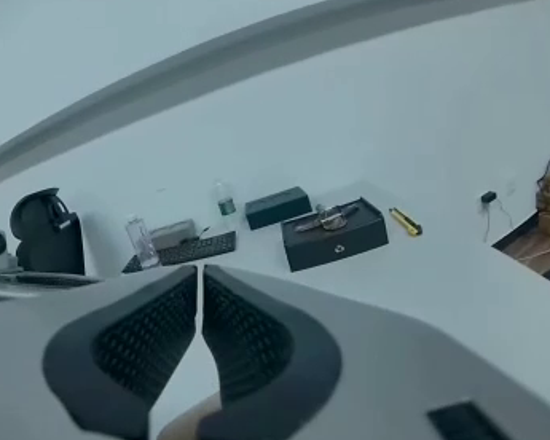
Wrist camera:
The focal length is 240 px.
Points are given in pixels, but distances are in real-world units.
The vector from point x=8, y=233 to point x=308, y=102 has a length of 1932 mm.
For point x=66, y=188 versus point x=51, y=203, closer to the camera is point x=51, y=203.
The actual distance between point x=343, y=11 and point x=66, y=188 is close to 1577 mm.
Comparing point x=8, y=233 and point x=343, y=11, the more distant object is point x=8, y=233.
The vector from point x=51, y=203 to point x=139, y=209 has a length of 393 mm.
